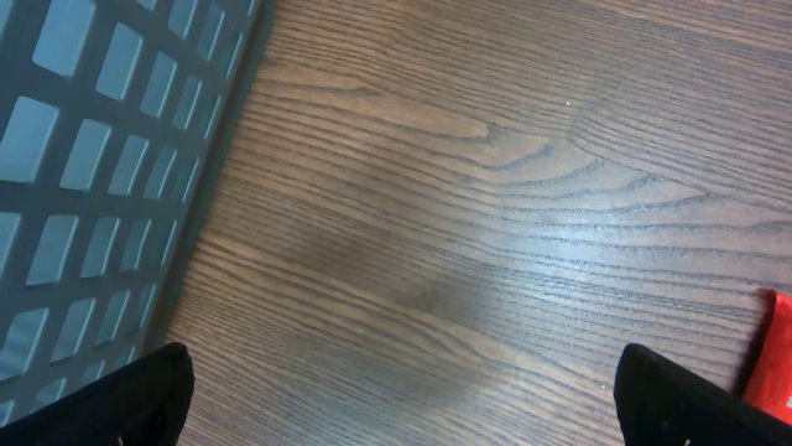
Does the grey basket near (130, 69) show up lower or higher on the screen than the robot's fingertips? higher
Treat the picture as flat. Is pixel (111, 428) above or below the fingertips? below
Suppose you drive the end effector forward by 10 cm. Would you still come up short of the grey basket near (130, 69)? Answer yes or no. no
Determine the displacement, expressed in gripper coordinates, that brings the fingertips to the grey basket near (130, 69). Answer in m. left 0.099 m, up 0.059 m, forward 0.087 m
